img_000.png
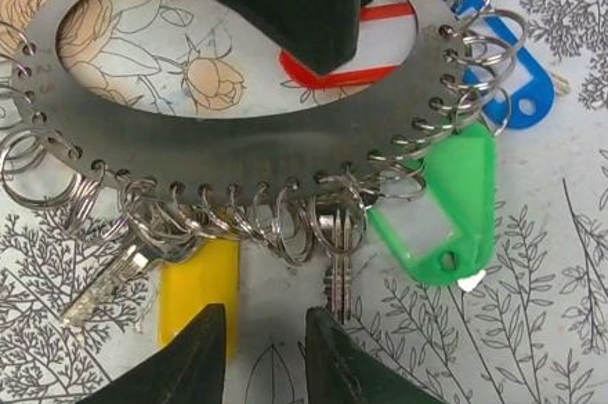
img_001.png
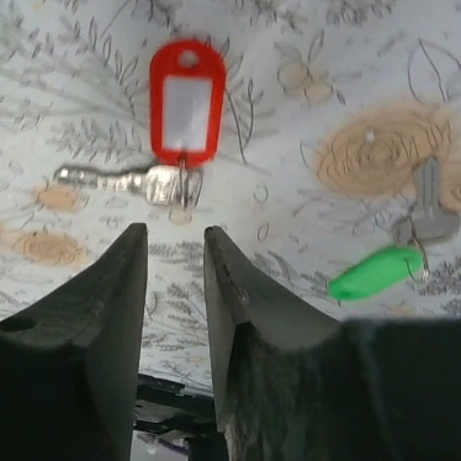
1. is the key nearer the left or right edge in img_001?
Left.
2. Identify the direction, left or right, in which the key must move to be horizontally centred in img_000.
Right.
